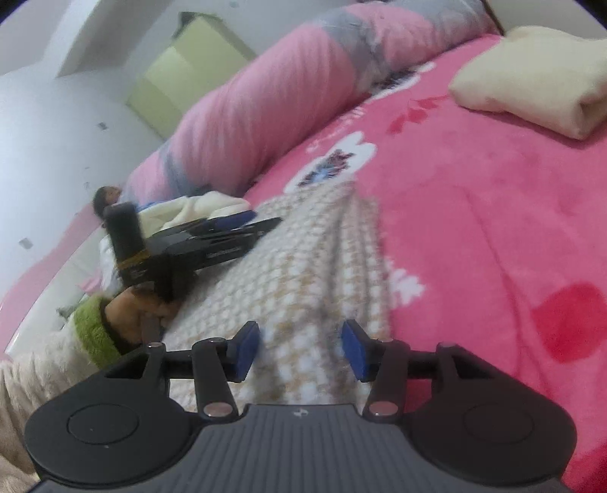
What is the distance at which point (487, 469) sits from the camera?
3.4cm

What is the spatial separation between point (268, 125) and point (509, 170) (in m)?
0.63

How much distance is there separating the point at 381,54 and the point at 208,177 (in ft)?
2.04

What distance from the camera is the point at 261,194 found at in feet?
2.30

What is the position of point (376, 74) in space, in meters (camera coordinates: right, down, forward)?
(0.198, -0.528, 0.646)

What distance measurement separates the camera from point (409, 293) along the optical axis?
0.21 meters

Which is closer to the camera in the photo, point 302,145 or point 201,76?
point 302,145

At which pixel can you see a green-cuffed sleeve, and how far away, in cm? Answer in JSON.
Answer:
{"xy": [91, 330], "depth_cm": 25.8}

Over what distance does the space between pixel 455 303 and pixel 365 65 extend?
2.366 feet

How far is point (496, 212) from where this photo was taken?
193mm

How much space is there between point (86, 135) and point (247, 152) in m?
1.75

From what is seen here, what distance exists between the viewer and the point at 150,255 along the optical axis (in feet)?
0.79

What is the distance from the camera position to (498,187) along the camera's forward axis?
0.21 m

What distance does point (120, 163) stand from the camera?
169.5 cm

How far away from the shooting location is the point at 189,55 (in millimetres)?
1661

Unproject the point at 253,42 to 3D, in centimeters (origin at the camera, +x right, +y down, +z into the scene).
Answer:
(-41.1, -175.6, 173.0)

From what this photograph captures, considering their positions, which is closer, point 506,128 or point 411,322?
point 411,322
